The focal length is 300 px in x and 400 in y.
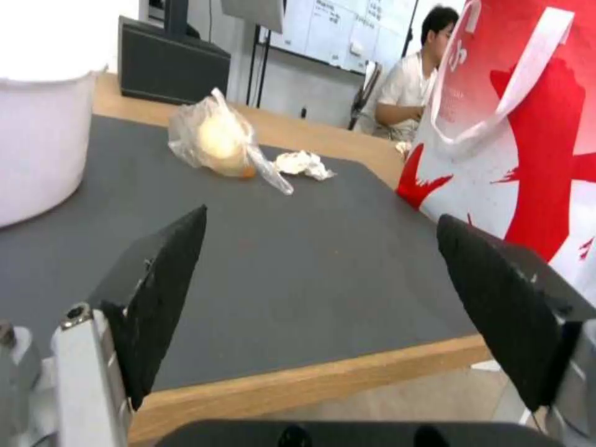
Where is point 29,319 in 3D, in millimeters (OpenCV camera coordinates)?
(-157, 42, 174)

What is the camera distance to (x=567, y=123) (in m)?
0.320

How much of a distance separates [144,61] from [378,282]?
1.679 feet

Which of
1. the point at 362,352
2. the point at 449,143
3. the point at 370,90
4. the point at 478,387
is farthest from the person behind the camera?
the point at 370,90

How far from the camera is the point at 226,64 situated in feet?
2.068

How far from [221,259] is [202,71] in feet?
1.457

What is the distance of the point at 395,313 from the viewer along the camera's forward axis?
0.284 metres

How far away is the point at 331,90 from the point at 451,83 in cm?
316.2

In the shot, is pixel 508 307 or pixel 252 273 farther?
pixel 252 273

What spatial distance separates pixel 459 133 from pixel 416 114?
1.695 m

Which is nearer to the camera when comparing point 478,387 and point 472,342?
point 472,342

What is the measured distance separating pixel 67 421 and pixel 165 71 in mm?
612

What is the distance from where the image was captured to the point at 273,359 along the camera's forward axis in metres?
0.205

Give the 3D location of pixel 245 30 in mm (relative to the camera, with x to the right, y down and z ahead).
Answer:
(-491, -1388, 2836)

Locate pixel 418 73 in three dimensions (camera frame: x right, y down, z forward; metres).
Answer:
(0.858, -0.806, 2.115)

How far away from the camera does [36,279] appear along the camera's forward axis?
0.195 metres

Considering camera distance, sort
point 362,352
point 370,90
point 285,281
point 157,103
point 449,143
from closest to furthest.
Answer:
point 362,352, point 285,281, point 449,143, point 157,103, point 370,90

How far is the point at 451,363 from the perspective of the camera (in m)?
0.275

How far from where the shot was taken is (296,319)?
0.241 metres

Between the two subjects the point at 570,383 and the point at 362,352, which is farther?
the point at 362,352

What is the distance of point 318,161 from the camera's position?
531 mm

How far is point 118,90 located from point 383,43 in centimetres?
323.9

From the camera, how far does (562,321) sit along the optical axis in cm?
7.2
